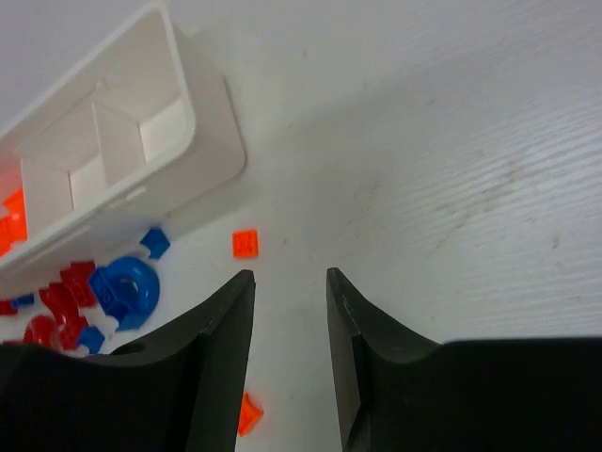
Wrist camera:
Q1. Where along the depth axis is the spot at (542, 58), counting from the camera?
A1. approximately 172 millimetres

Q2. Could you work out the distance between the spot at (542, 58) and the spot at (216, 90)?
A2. approximately 173 millimetres

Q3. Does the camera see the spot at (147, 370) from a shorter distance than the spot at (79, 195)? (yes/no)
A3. yes

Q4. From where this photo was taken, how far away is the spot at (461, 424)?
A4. approximately 31 millimetres

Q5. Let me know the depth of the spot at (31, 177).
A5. approximately 281 millimetres

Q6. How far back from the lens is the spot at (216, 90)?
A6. approximately 226 millimetres

